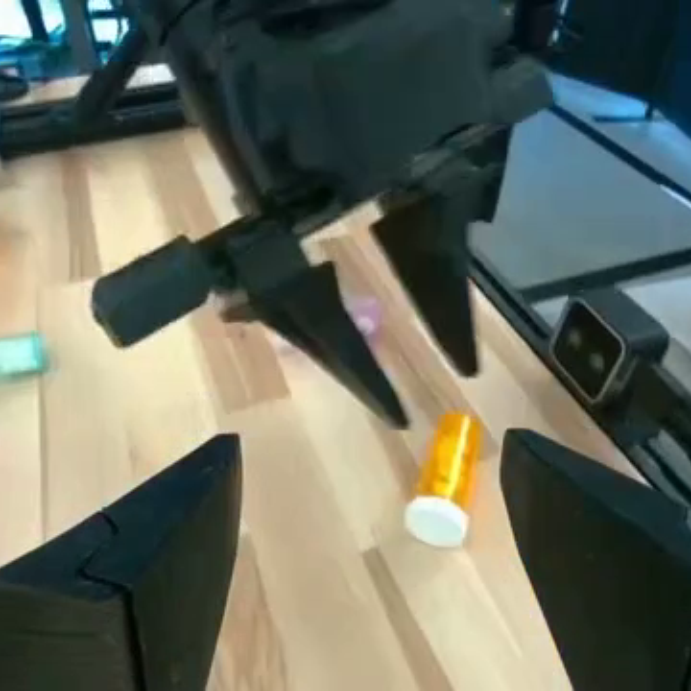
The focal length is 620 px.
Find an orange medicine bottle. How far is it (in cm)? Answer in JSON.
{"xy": [436, 519], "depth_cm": 26.7}
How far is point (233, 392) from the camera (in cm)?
34.6
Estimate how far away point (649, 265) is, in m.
1.816
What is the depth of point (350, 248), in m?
0.445
